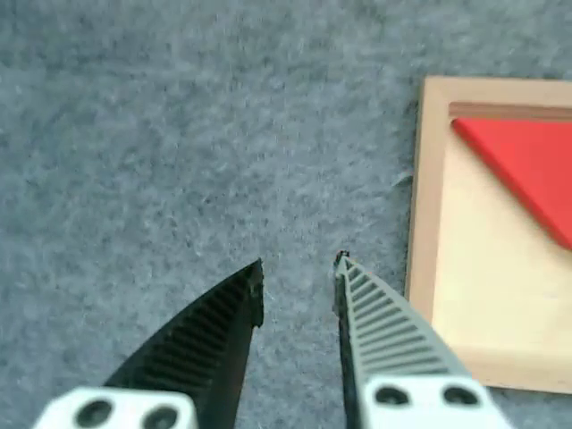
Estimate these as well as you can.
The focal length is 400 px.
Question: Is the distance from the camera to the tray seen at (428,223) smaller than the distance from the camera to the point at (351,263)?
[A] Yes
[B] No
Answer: [B] No

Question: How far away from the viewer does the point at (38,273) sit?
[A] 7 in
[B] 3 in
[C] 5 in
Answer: [A] 7 in

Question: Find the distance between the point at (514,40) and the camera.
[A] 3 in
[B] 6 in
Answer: [B] 6 in

